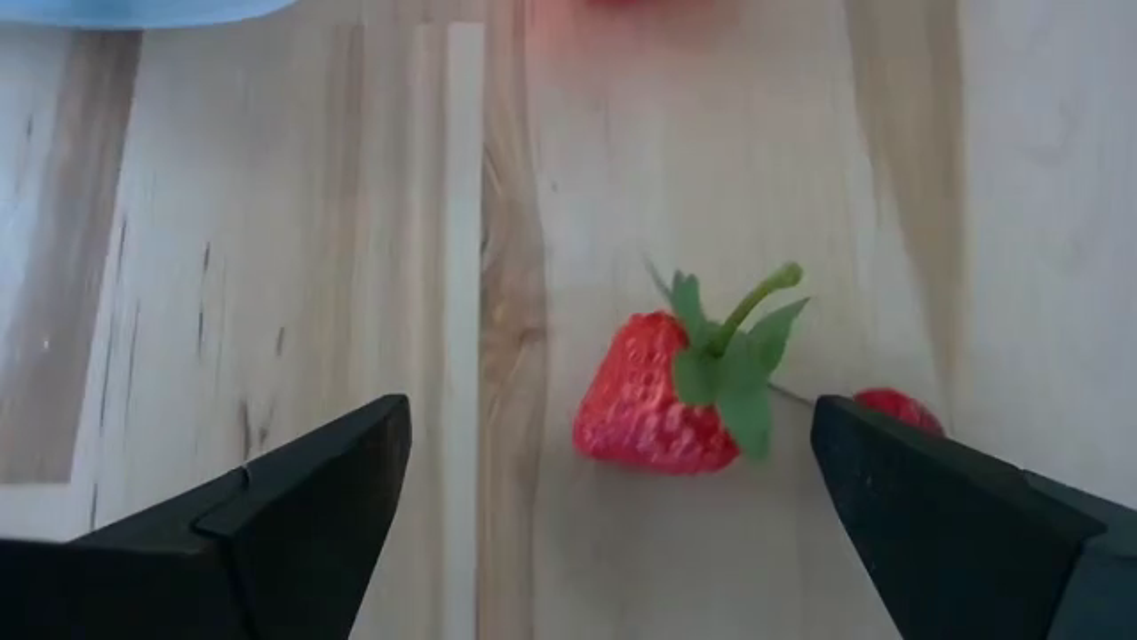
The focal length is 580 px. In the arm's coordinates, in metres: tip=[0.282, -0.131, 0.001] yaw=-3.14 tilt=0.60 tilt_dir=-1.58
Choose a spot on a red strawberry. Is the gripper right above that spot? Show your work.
Red strawberry: pixel (661, 400)
Where the gripper would land: (626, 425)
Error right in the image ~ 0.004 m
Error up in the image ~ 0.003 m
Image right, in the arm's axes = (cos(yaw), sin(yaw)) = (cos(-3.14), sin(-3.14)) = (-1.000, -0.002)
Image up, in the arm's axes = (-sin(yaw), cos(yaw)) = (0.002, -1.000)
Move = error right * image right + error up * image up = 0.004 * (-1.000, -0.002) + 0.003 * (0.002, -1.000) = (-0.004, -0.003) m
New position = tip + move = (0.282, -0.131) + (-0.004, -0.003) = (0.278, -0.134) m
Length of the move = sqrt((-0.004)**2 + (-0.003)**2) = 0.005 m
Lined up (within 0.02 m)? 0.005 < 0.02, so yes
